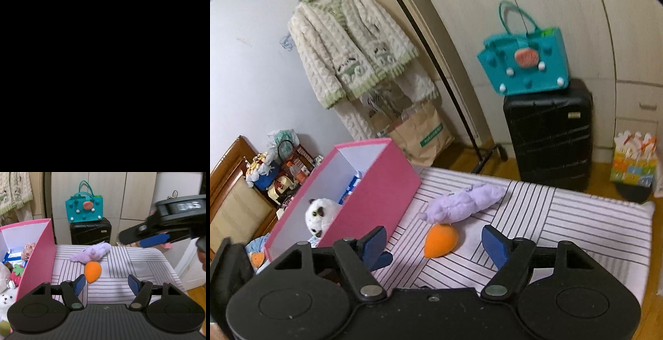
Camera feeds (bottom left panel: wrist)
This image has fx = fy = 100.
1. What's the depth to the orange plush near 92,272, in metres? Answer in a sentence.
The depth of the orange plush near 92,272 is 0.224 meters.
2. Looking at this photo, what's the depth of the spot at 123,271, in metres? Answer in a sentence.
Seen from the camera, the spot at 123,271 lies at a depth of 0.270 meters.
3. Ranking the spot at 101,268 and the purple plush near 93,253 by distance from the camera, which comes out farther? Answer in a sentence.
In this photo, of the spot at 101,268 and the purple plush near 93,253, the more distant one is the spot at 101,268.
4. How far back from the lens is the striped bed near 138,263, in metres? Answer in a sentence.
From the viewpoint of this photo, the striped bed near 138,263 is 0.298 meters away.
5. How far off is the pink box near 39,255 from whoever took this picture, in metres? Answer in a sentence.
The camera is separated from the pink box near 39,255 by 0.159 meters.
